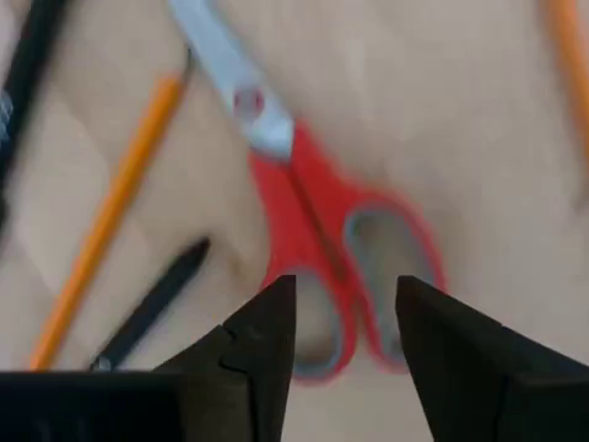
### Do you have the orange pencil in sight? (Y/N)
Y

